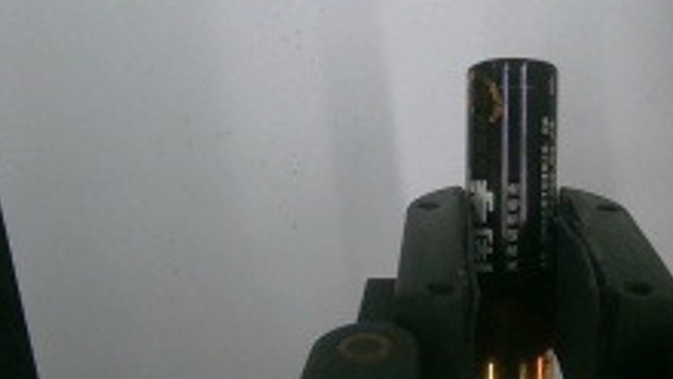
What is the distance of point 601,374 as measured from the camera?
7.4 cm

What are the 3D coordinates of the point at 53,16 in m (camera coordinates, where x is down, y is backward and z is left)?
(-0.043, -0.185, 0.069)

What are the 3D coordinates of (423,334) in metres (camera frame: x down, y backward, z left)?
(0.017, -0.076, -0.010)

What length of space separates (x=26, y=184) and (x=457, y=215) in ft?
0.431

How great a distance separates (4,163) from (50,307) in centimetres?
3.9

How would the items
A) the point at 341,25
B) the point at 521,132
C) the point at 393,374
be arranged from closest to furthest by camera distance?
1. the point at 393,374
2. the point at 521,132
3. the point at 341,25

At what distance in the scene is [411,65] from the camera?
0.169 meters

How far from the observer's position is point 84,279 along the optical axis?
18.5 cm

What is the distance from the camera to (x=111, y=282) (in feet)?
0.603

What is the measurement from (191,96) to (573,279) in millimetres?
120

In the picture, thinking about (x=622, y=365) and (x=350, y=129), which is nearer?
(x=622, y=365)

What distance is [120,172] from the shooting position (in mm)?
183

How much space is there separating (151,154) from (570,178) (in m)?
0.107

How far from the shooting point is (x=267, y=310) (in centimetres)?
17.7

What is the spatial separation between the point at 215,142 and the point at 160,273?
0.037 metres

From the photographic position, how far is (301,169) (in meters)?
0.174

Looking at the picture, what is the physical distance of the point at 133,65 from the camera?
182mm

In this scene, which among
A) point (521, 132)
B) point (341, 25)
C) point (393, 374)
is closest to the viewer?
point (393, 374)

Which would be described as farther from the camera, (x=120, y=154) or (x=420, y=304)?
(x=120, y=154)

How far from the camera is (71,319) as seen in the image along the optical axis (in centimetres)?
18.6

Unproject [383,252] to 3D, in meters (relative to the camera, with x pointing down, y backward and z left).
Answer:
(0.016, -0.171, -0.013)

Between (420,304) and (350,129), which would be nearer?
(420,304)

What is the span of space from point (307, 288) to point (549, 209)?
8.9 cm
